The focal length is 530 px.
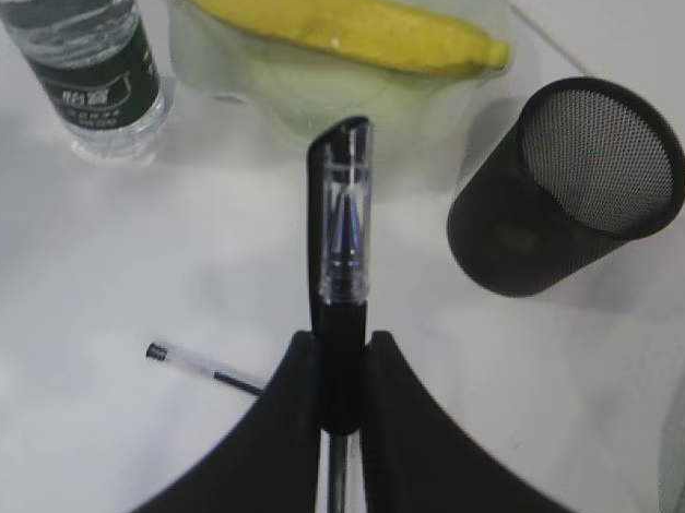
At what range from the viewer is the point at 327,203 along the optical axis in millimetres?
104

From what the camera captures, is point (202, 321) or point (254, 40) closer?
point (202, 321)

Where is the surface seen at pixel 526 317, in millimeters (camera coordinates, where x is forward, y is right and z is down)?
(322, 109, 36)

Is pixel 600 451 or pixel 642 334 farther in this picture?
pixel 642 334

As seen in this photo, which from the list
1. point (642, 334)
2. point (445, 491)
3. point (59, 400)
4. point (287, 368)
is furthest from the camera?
point (642, 334)

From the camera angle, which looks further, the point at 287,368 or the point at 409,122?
the point at 409,122

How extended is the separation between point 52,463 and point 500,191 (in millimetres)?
254

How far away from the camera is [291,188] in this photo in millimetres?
331

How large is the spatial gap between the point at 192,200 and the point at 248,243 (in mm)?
43

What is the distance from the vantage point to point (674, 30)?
0.417m

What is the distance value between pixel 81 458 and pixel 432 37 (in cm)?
29.9

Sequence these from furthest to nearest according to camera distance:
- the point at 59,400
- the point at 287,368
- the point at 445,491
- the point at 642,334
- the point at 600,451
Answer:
the point at 642,334
the point at 600,451
the point at 59,400
the point at 287,368
the point at 445,491

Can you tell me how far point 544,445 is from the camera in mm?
298

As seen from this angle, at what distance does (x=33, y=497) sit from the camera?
0.855 ft

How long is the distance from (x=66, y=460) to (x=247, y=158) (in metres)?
0.189

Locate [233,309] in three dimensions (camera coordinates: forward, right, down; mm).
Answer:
(302, -61, 30)

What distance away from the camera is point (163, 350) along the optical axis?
0.288 meters

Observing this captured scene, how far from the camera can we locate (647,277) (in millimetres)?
341

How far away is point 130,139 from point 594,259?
0.261 meters

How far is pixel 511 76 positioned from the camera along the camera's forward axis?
38.2 centimetres

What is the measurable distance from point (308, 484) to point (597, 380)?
0.289m

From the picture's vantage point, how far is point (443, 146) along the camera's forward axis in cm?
35.5

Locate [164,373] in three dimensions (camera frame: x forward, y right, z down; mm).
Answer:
(286, -94, 62)
